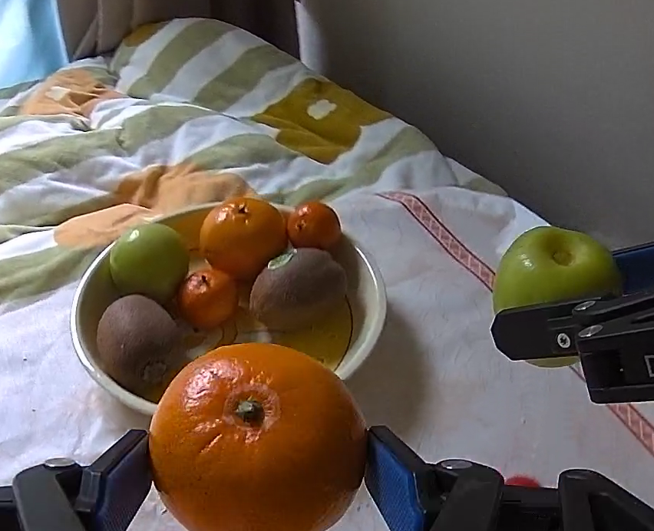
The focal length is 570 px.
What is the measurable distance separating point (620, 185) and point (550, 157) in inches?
5.82

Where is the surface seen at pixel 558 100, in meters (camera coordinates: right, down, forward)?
(0.393, -0.280, 0.884)

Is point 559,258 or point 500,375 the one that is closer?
point 559,258

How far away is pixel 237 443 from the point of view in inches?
4.76

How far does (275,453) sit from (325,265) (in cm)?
24.3

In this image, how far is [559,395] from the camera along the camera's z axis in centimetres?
34.3

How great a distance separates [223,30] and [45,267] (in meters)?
0.683

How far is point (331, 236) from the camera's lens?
387mm

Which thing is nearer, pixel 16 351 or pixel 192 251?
pixel 16 351

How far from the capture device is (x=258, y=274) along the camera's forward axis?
385 millimetres

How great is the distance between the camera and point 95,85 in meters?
1.111

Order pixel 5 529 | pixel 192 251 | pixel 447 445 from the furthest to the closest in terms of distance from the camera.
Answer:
pixel 192 251 → pixel 447 445 → pixel 5 529

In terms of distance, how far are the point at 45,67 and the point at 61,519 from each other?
5.119 ft

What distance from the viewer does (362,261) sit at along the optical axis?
0.384 meters

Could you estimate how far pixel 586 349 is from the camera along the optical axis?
5.27 inches

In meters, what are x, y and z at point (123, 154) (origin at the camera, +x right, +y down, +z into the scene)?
(-0.315, -0.179, 0.852)

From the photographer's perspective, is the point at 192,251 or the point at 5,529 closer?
the point at 5,529

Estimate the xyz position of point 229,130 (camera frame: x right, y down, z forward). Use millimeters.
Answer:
(-151, -217, 888)

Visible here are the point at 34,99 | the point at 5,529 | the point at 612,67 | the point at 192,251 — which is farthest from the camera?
the point at 34,99

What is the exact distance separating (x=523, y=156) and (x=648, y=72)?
1.045ft

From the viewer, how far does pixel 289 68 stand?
1.084 m

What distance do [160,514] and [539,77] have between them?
2.944 feet

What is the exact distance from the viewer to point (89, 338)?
32.5 cm
